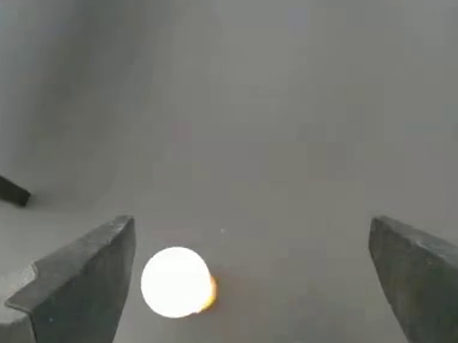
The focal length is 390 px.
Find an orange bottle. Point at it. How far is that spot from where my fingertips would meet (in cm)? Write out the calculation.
Where the fingertips would meet: at (250, 238), depth: about 11.0 cm
Orange bottle: at (175, 282), depth: about 15.4 cm
Forward = object depth - fingertip depth = 15.4 - 11.0 = 4.4 cm
Right of the fingertips: about -2.5 cm
Down from the fingertips: about 2.5 cm
Total distance = sqrt(forward^2 + right^2 + down^2) = sqrt(4.4^2 + (-2.5)^2 + 2.5^2) = 5.6 cm
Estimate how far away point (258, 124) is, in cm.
24.2
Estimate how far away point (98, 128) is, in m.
0.252
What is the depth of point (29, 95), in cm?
26.7
